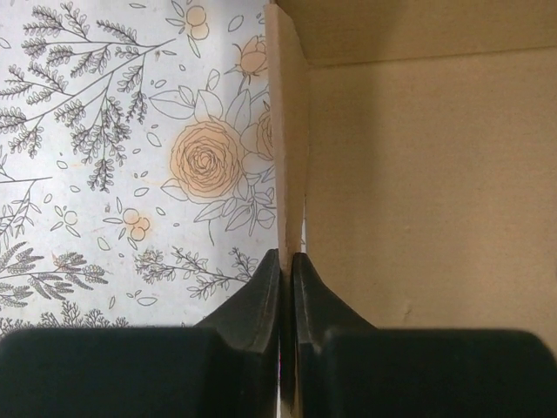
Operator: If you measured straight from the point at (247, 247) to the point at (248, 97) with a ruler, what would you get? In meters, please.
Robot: Approximately 0.074 meters.
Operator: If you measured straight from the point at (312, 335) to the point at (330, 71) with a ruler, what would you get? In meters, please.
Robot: Approximately 0.126 meters.
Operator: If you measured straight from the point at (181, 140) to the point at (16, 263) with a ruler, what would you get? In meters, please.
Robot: Approximately 0.122 meters.
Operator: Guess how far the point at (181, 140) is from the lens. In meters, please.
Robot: It's about 0.193 meters away.
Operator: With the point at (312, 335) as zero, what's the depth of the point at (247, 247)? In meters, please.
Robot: Around 0.115 meters, I think.
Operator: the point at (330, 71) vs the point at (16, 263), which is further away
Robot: Looks like the point at (16, 263).
